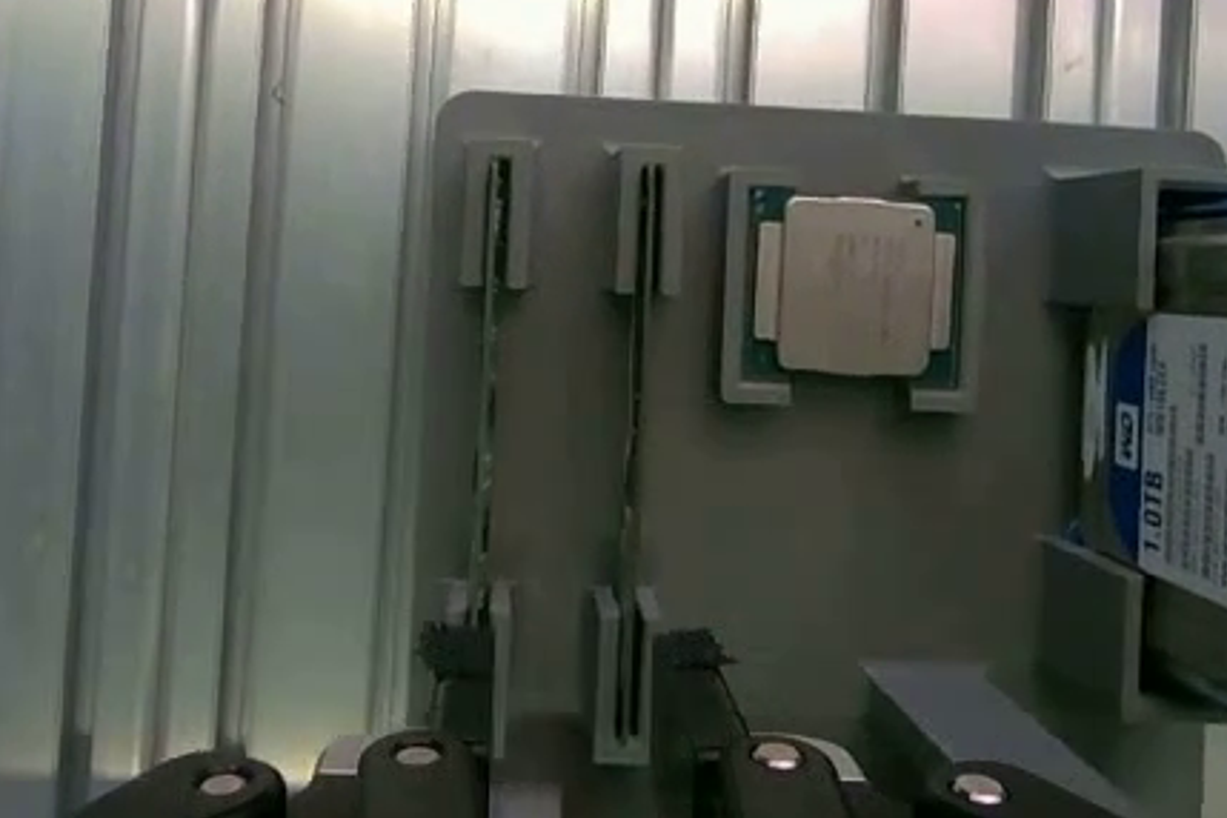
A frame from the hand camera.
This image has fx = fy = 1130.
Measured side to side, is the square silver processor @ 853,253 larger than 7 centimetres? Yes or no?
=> no
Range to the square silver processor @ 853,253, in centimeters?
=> around 27.6 centimetres
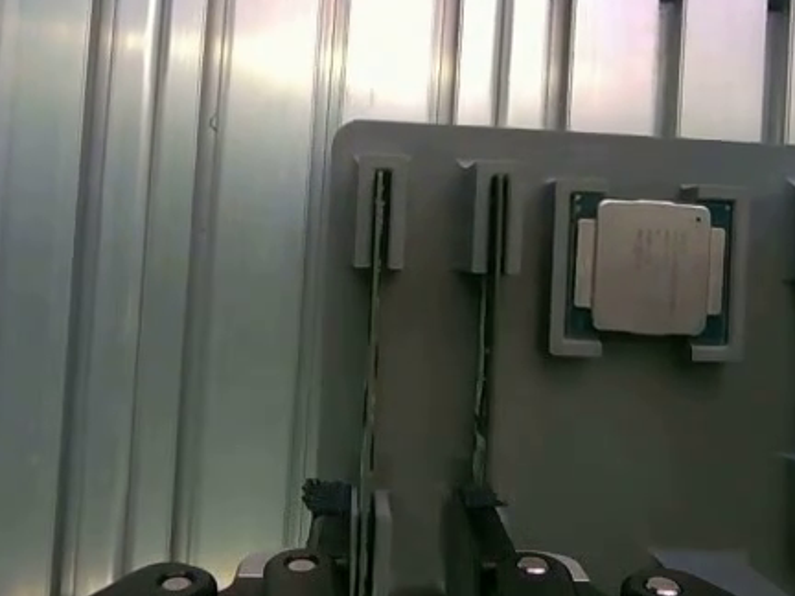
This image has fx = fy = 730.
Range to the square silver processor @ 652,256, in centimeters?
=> around 23.3 centimetres
